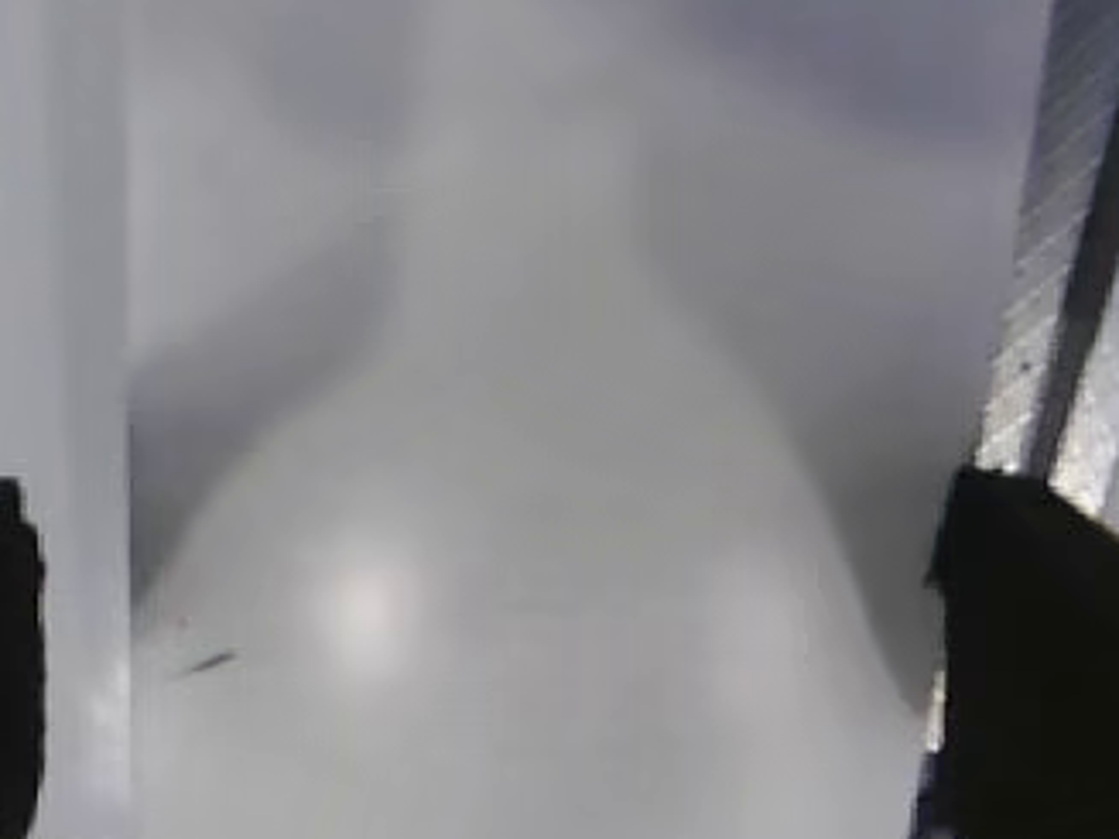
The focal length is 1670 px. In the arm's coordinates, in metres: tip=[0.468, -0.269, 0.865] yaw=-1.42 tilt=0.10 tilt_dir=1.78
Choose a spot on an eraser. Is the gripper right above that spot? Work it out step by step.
Eraser: pixel (580, 395)
Going straight down, the gripper lands at: (493, 510)
Gap right in the picture ≈ 0.006 m
Gap up in the picture ≈ 0.009 m
Picture right, in the arm's axes = (cos(yaw), sin(yaw)) = (cos(-1.42), sin(-1.42)) = (0.150, -0.989)
Picture up, in the arm's axes = (-sin(yaw), cos(yaw)) = (0.989, 0.150)
Move = gap right × picture right + gap up × picture up = 0.006 × (0.150, -0.989) + 0.009 × (0.989, 0.150) = (0.010, -0.005) m
Goal = tip + move = (0.468, -0.269) + (0.010, -0.005) = (0.478, -0.274) m
Length of the move = √(0.010² + (-0.005)²) = 0.011 m
Lined up (within 0.02 m)? 0.011 < 0.02, so yes
